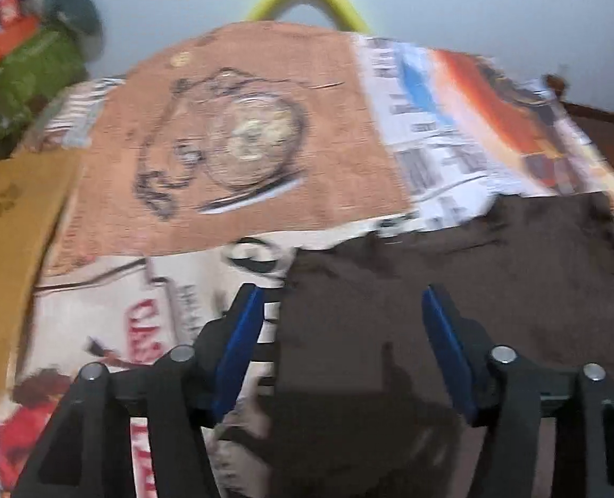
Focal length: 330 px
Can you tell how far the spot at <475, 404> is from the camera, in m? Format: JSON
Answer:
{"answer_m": 0.060}
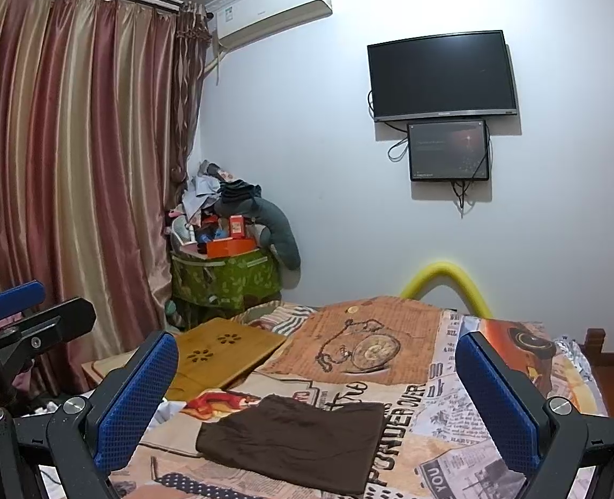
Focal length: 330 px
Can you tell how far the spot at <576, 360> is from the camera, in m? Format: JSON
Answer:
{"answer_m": 0.612}
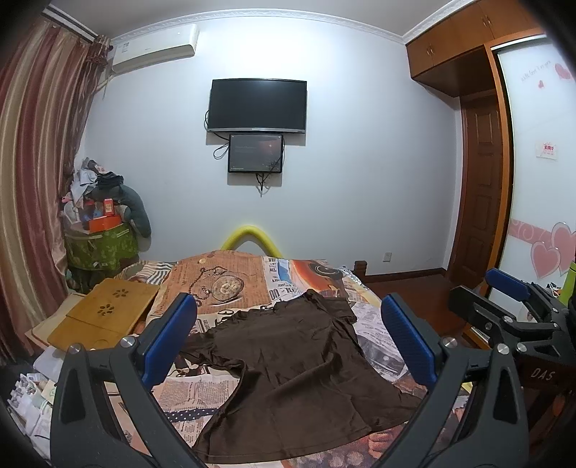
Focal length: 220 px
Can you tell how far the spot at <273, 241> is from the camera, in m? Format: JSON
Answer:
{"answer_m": 1.760}
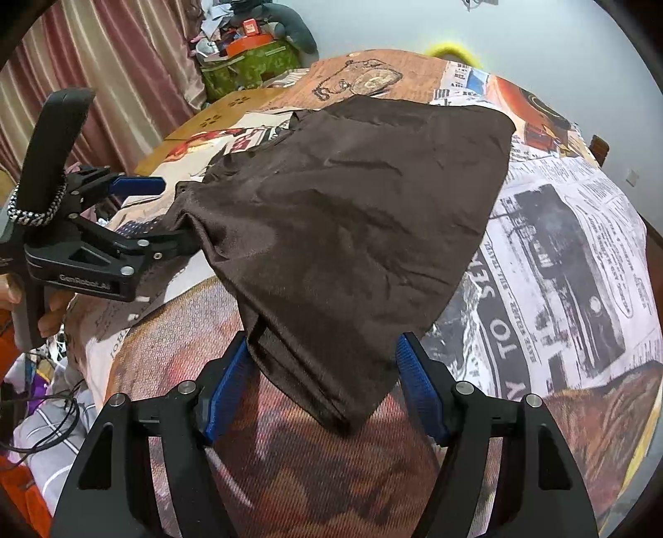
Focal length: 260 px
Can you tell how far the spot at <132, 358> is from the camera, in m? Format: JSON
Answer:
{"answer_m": 0.105}
